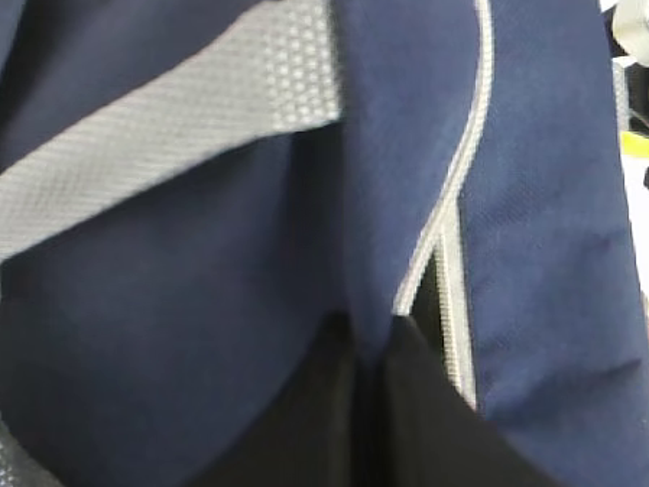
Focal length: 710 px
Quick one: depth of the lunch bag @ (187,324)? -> 5.3 inches
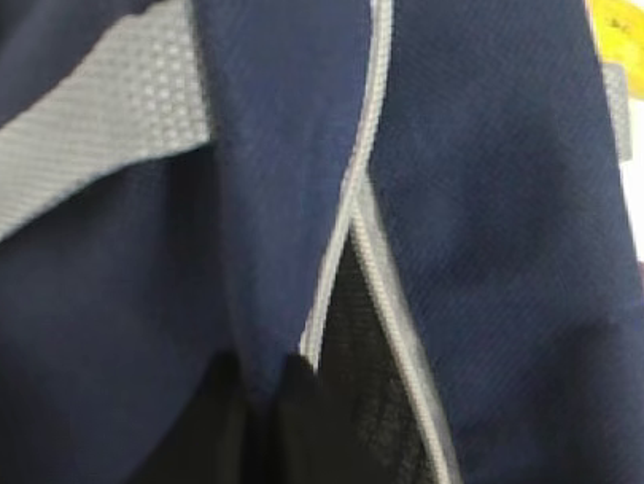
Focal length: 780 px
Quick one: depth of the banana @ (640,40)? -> 16.6 inches
